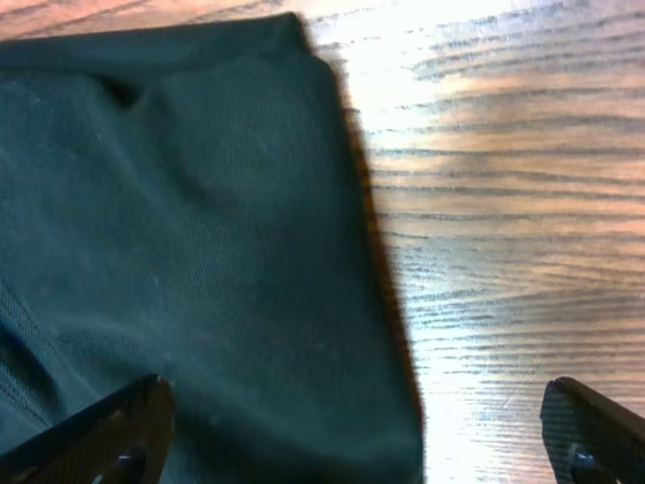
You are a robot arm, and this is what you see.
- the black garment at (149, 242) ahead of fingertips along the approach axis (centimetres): 6.2
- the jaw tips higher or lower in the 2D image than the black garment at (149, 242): lower
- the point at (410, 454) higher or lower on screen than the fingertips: lower
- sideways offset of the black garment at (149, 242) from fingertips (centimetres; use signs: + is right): -7.1
